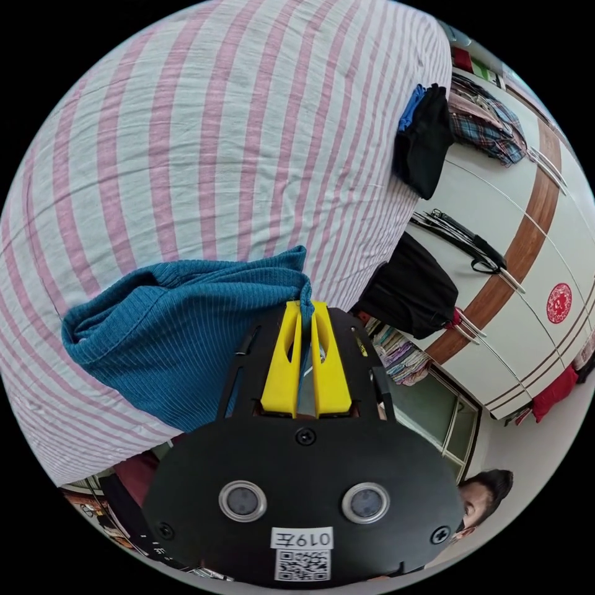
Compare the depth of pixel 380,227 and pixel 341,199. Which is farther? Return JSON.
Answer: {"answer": "pixel 380,227"}
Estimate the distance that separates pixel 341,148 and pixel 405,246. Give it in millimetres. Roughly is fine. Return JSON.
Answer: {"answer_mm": 1193}
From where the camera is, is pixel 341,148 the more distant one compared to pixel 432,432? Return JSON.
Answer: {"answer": false}
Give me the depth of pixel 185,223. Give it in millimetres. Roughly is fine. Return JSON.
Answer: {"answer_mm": 117}
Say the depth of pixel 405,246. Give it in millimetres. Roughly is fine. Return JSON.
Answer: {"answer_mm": 1115}
